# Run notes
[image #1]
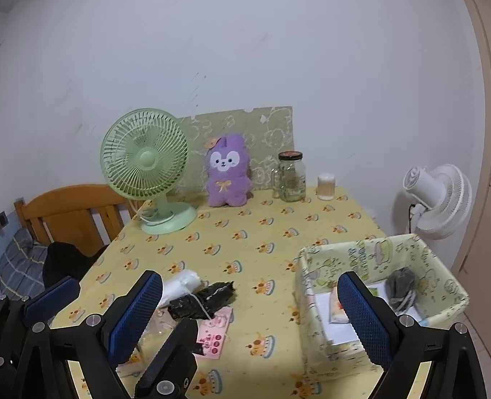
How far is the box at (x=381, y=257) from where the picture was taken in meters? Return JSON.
{"estimate_m": 0.276}
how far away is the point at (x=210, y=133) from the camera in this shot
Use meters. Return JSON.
{"estimate_m": 0.698}
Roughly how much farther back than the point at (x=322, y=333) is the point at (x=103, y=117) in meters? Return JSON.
{"estimate_m": 0.498}
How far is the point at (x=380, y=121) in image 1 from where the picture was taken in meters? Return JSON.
{"estimate_m": 0.656}
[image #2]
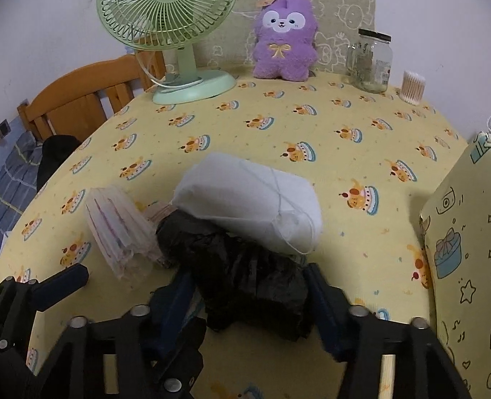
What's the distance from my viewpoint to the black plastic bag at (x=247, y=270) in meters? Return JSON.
{"estimate_m": 0.107}
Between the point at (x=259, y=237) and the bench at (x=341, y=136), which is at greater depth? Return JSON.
{"estimate": "bench at (x=341, y=136)"}
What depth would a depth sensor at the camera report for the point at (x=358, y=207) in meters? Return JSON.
{"estimate_m": 0.167}
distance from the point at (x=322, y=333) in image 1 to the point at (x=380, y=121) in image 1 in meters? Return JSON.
{"estimate_m": 0.758}
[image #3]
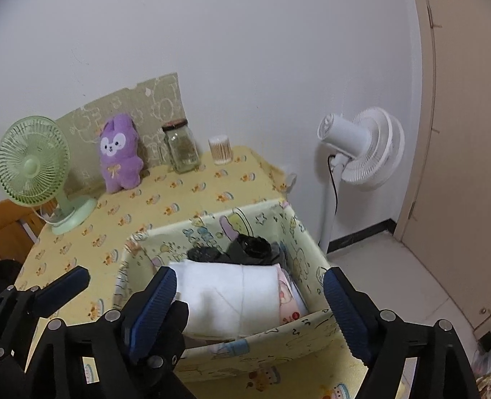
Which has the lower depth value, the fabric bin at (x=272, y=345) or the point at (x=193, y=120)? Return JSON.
{"estimate": "fabric bin at (x=272, y=345)"}
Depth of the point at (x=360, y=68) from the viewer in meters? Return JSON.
{"estimate_m": 0.655}
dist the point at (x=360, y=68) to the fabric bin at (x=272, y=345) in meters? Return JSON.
{"estimate_m": 0.904}
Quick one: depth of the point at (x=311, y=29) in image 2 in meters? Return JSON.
{"estimate_m": 0.349}
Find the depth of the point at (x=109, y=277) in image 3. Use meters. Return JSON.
{"estimate_m": 0.312}
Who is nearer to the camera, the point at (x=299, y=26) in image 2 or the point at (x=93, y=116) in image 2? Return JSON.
{"estimate": "point at (x=299, y=26) in image 2"}
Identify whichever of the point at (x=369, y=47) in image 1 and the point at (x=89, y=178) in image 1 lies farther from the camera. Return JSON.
{"estimate": "point at (x=89, y=178) in image 1"}
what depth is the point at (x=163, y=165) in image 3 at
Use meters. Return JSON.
{"estimate_m": 0.678}
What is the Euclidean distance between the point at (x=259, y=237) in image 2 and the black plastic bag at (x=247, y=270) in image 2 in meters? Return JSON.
{"estimate_m": 0.019}
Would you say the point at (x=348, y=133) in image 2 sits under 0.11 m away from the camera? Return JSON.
{"estimate": false}
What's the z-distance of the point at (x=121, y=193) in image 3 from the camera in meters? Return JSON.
{"estimate_m": 0.563}
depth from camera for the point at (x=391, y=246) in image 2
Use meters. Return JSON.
{"estimate_m": 0.139}
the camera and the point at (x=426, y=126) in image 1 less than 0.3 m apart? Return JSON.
{"estimate": false}
